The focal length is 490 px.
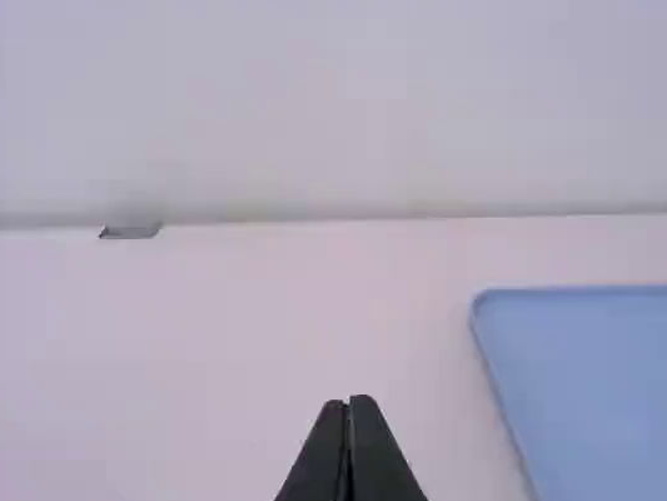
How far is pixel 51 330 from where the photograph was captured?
421 mm

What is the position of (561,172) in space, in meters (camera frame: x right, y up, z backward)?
(0.271, 0.093, -0.572)

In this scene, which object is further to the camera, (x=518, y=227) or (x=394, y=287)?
(x=518, y=227)

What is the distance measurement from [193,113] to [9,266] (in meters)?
0.246

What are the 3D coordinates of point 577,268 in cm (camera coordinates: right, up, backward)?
(24.2, -1.8, -47.8)

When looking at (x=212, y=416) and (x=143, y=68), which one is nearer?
(x=212, y=416)

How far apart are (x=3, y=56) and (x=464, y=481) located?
1.921 ft

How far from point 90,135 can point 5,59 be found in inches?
4.19

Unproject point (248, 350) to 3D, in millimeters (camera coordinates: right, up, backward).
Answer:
(-68, -79, -395)

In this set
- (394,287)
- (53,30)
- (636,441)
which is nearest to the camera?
(636,441)

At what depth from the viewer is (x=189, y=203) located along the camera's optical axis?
59.4 cm

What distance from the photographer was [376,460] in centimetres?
6.8

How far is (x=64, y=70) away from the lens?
520 millimetres

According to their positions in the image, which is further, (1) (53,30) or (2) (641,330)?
(1) (53,30)

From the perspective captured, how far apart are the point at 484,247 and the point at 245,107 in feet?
0.983

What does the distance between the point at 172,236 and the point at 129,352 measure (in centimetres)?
18.7

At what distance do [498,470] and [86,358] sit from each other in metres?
0.313

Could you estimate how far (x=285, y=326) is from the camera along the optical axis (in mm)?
419

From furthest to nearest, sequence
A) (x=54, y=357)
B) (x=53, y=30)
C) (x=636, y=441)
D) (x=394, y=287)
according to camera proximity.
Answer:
(x=53, y=30)
(x=394, y=287)
(x=54, y=357)
(x=636, y=441)

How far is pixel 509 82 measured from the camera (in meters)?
0.524

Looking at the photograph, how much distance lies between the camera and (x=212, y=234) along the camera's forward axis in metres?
0.555

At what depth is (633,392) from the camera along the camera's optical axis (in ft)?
1.117

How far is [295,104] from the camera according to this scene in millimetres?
536
